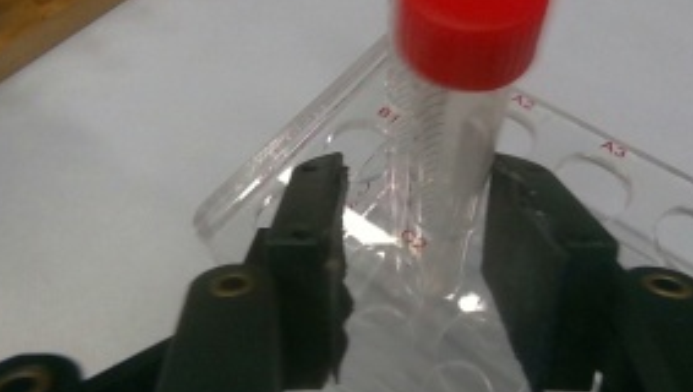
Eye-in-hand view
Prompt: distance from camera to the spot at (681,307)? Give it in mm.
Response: 65 mm.

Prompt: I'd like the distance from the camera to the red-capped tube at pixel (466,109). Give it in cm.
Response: 7.2 cm.

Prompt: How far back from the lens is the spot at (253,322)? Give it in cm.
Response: 6.4 cm.

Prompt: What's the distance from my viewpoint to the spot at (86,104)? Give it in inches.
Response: 9.1 in.

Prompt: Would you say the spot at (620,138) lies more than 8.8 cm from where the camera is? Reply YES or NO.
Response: YES.

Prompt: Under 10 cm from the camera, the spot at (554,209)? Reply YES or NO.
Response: YES.

